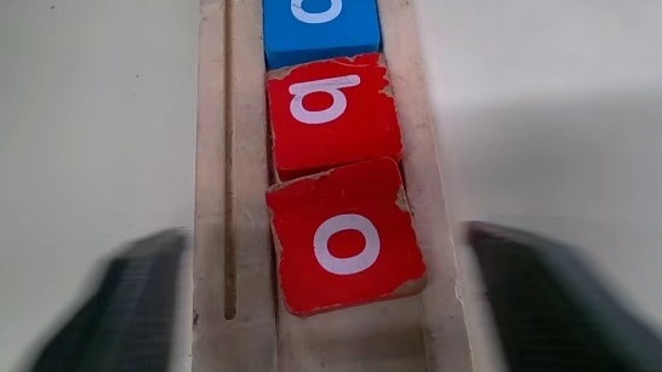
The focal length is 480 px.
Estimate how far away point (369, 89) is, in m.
0.12
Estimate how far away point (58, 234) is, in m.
0.13
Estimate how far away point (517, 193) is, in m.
0.12
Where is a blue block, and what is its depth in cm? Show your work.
Pixel: (320, 15)
Edge pixels: (263, 18), (374, 3)
Apparent size = √((374 - 263)² + (18 - 3)²) = 112 px
True size ≈ 3.2 cm
Distance = focal length × true size / apparent size = 480 × 3.2 / 112 = 13.7 cm
